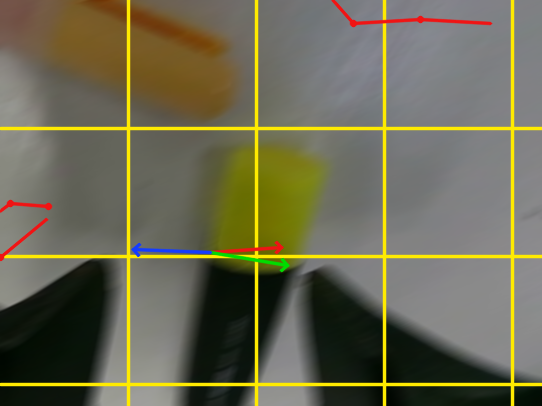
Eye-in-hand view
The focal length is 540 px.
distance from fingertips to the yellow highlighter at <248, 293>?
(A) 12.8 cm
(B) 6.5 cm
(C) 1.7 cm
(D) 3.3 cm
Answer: C
